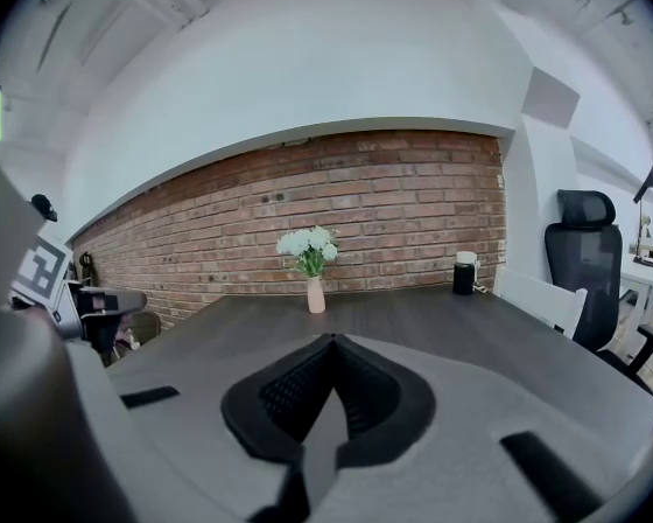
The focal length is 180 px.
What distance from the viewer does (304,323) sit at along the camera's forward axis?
0.547 meters

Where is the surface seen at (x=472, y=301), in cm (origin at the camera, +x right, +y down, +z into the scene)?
(50.6, 14.9, 50.1)

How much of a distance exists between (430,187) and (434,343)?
60.2 cm

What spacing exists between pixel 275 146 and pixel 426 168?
66.7 cm

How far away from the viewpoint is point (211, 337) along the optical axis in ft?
1.573

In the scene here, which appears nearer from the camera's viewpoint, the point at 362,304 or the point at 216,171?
the point at 362,304

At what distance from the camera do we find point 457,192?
61.7 cm

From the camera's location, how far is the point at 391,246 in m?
0.707

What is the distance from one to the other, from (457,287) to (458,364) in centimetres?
38.3

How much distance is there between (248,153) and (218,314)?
724mm

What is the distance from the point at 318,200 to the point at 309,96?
41.3cm

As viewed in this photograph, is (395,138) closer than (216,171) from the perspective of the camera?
Yes

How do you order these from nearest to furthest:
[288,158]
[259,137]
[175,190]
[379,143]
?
[259,137], [379,143], [288,158], [175,190]

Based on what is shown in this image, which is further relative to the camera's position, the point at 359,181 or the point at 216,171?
the point at 216,171

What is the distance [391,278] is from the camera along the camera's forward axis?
2.401 ft

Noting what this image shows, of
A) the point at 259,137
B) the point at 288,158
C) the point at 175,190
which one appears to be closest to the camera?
the point at 259,137

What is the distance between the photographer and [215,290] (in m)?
0.876

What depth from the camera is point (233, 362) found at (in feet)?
1.242

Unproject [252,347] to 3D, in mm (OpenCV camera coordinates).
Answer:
(-201, 234, 441)

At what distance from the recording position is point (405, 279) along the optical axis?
0.724 m

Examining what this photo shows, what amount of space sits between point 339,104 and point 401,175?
1.209ft

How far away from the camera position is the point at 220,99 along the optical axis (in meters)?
0.535

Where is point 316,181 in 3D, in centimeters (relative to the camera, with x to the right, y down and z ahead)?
(-4.3, -33.5, 69.6)
